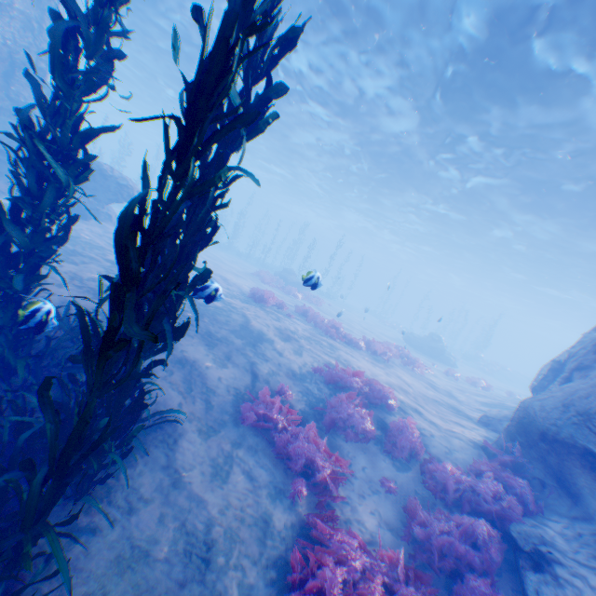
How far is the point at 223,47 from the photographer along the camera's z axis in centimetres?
212

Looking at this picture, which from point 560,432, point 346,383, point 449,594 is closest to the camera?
point 449,594

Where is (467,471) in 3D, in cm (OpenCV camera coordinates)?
(408, 417, 716)

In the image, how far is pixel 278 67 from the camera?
17828 millimetres

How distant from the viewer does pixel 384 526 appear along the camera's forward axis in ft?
19.3

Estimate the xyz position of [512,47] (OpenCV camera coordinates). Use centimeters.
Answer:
(757, -882, 1051)

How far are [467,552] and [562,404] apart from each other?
4.41 m

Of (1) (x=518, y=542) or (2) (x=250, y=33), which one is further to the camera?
(1) (x=518, y=542)

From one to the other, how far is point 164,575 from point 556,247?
31717mm

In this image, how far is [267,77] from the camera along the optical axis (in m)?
3.64

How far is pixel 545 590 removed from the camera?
4.89 meters

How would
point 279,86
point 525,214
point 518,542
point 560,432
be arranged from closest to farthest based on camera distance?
point 279,86, point 518,542, point 560,432, point 525,214

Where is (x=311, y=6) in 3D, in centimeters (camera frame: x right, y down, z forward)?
(57, -1235, 1261)

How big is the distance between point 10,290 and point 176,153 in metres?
3.60

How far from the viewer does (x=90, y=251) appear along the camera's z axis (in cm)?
1055

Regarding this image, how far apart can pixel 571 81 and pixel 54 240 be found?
16.4m

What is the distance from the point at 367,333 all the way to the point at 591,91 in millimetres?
16650

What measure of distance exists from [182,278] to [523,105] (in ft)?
53.4

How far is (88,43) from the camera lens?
359cm

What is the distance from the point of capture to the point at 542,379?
11094 millimetres

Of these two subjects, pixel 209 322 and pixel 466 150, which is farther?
pixel 466 150

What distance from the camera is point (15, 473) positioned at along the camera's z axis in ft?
10.4
